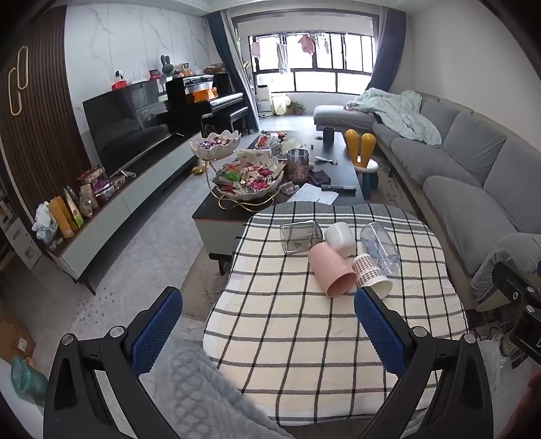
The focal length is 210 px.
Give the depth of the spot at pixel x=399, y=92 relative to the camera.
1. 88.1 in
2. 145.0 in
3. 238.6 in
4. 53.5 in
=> 1.
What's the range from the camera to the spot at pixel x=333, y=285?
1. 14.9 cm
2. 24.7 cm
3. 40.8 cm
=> 3.
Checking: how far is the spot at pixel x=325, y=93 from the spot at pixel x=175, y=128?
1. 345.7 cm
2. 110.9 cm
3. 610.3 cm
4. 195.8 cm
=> 1.
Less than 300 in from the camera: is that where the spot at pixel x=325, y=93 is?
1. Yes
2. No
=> 1.
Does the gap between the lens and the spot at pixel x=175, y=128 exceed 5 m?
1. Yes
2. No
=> 2.
